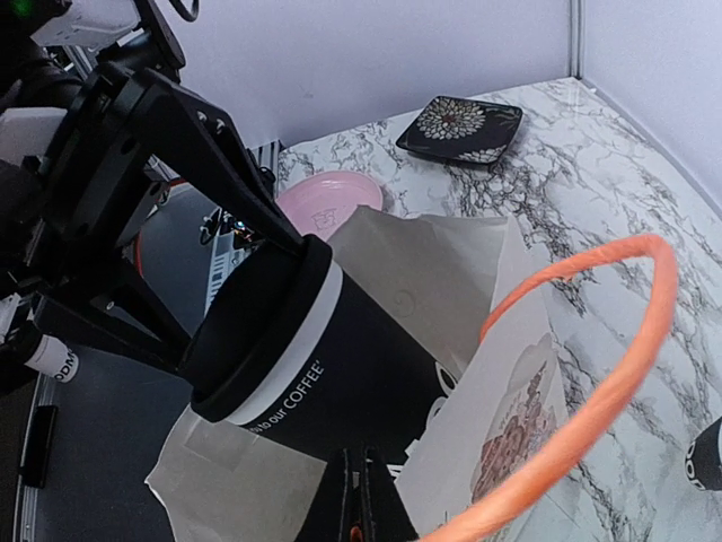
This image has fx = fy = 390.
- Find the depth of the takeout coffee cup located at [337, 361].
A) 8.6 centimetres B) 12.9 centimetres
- B
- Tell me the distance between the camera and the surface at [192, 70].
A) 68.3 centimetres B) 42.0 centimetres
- A
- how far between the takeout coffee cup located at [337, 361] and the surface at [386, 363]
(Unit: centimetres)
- 2.2 centimetres
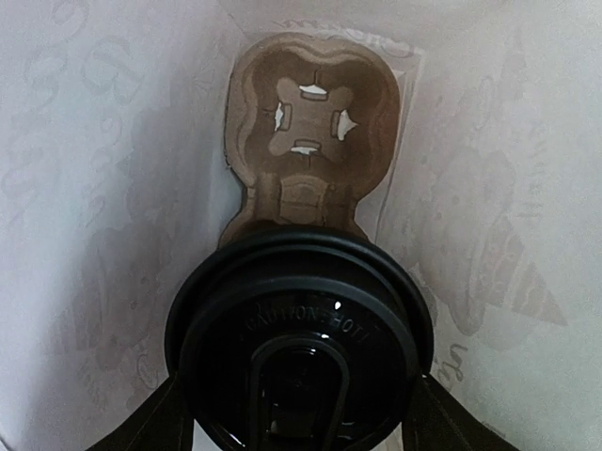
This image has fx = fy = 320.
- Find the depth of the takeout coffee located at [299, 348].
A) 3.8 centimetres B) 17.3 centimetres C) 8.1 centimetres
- C
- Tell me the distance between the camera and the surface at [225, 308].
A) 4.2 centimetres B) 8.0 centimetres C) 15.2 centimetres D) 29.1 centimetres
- B
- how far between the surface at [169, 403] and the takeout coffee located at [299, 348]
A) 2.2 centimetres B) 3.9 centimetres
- B
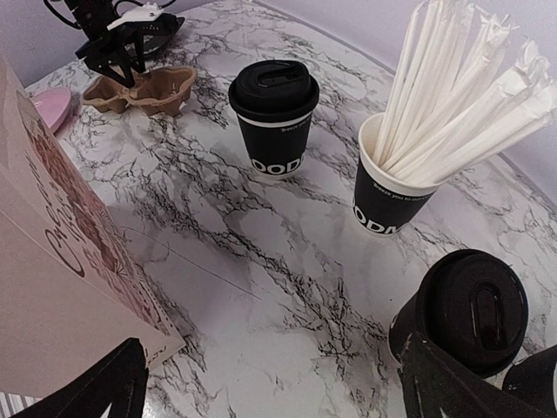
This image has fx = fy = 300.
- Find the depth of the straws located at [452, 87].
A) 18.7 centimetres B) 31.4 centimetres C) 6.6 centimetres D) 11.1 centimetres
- A
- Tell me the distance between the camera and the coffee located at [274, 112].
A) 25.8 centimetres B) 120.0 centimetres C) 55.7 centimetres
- A
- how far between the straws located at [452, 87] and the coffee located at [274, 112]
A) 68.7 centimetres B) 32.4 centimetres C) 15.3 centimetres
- C
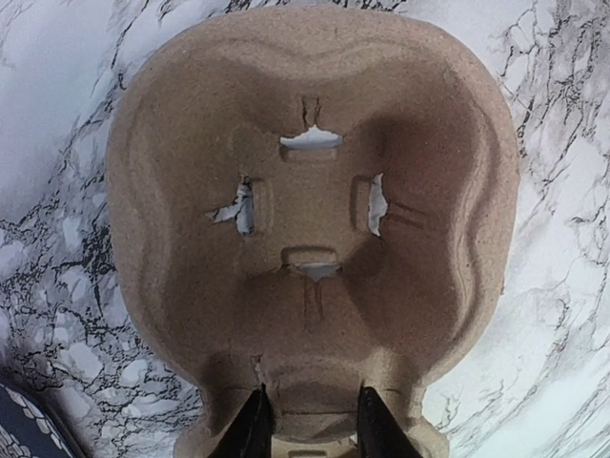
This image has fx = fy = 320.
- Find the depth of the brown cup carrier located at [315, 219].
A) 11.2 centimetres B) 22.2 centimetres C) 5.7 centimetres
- A
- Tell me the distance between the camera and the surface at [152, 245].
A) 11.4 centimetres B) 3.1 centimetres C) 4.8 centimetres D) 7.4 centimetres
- D
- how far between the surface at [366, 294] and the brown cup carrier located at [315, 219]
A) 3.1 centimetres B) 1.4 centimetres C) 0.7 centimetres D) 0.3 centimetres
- A
